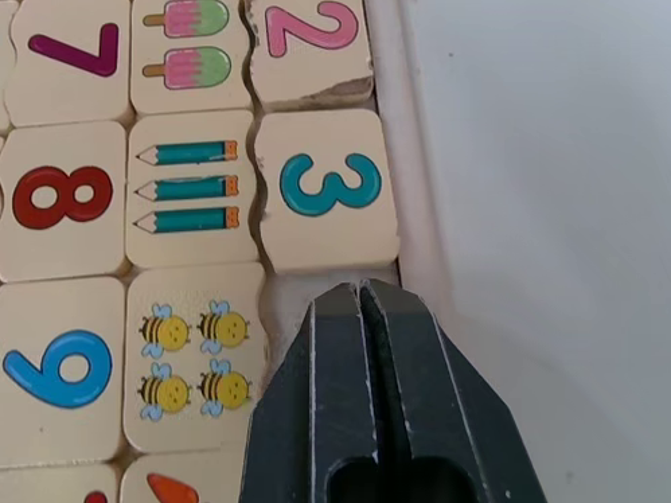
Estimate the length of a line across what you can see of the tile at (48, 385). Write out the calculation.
True size ≈ 3.5 cm
Opposite edges: (47, 464), (51, 282)
Apparent size = √((51 − 47)² + (464 − 282)²) = 182 px
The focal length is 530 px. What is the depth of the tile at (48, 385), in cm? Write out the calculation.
Depth = focal length × true size ÷ apparent size = 530 × 3.5 ÷ 182 = 10.2 cm
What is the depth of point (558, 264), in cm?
11.1
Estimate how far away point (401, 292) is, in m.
0.10
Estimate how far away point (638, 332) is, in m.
0.11
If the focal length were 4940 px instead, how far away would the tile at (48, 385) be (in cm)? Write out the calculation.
Depth = focal length × true size ÷ apparent size = 4940 × 3.5 ÷ 182 = 95.0 cm
